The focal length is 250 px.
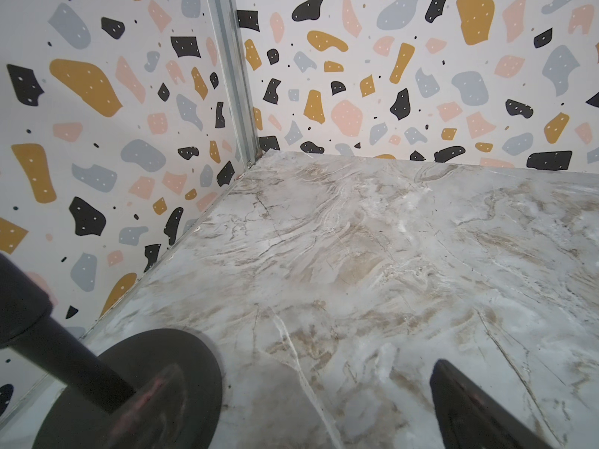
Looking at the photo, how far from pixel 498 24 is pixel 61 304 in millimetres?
609

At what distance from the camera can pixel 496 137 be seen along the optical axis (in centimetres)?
40.6

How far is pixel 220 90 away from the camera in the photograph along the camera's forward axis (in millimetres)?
460

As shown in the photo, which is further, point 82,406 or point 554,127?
point 554,127

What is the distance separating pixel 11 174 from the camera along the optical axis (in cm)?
22.2

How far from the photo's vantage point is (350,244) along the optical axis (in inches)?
11.48

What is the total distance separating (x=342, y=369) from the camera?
187mm

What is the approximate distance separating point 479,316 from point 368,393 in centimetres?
11.8

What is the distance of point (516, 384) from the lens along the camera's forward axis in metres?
0.169

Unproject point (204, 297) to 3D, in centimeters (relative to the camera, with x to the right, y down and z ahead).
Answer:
(-9.4, 6.8, 25.1)

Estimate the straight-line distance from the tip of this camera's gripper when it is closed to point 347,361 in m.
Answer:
0.115

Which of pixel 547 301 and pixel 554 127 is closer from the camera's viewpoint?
pixel 547 301

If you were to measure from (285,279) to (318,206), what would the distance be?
0.423 feet

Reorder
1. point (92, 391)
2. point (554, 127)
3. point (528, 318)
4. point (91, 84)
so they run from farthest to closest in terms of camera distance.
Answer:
1. point (554, 127)
2. point (91, 84)
3. point (528, 318)
4. point (92, 391)

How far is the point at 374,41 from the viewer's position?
1.294 ft

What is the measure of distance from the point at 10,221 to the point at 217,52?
0.361m

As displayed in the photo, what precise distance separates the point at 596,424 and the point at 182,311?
31.6cm

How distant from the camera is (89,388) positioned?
14.0cm

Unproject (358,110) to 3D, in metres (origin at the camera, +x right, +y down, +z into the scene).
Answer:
(0.105, -0.187, 0.453)

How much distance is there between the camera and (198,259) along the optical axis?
11.52 inches

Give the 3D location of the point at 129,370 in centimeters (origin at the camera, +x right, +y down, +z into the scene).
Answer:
(-12.2, 9.9, 18.1)

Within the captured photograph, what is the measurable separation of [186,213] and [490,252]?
1.373ft

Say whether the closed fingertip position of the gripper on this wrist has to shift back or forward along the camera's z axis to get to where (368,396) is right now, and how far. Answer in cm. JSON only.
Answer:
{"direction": "forward", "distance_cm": 8.0}

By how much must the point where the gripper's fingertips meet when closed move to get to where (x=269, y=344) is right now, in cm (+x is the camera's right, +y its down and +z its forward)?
(-2.7, 3.9, 11.6)

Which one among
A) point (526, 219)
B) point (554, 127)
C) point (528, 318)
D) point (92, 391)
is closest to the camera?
point (92, 391)

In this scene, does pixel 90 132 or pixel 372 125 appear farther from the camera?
pixel 372 125

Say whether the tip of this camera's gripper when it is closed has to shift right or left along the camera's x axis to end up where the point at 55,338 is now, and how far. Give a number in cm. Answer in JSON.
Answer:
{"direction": "left", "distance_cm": 11.6}
